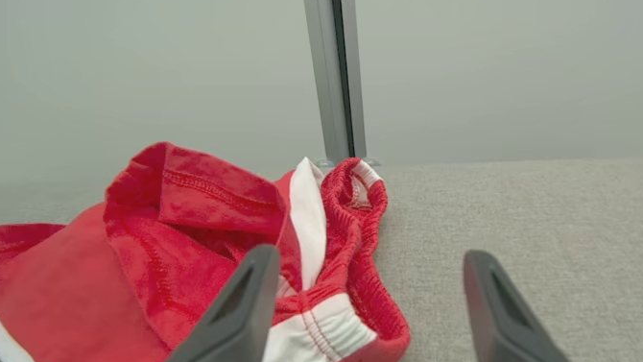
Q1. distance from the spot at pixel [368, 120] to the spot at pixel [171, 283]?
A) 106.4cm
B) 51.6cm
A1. B) 51.6cm

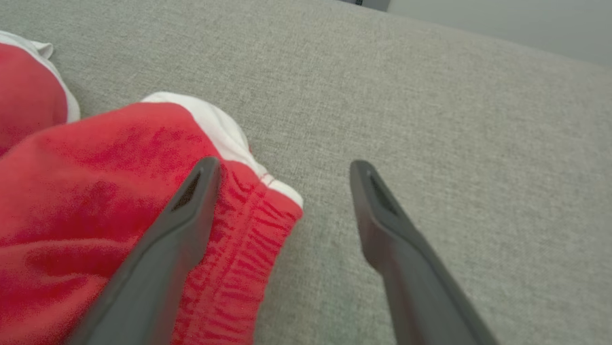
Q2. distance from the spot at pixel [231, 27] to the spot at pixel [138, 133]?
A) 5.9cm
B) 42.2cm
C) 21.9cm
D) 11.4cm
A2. D) 11.4cm

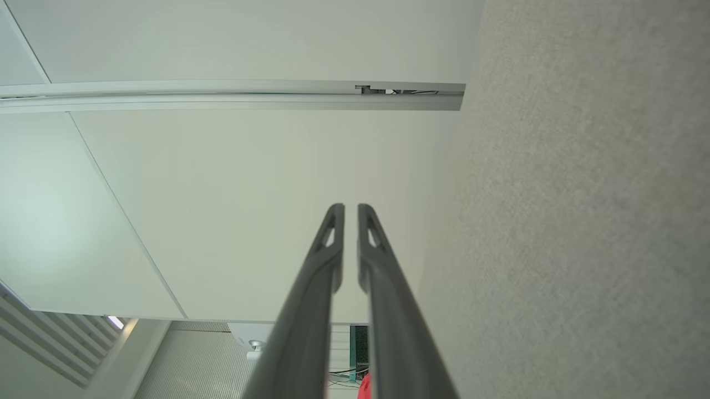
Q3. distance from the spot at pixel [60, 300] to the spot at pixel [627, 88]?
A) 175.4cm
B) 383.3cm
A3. A) 175.4cm

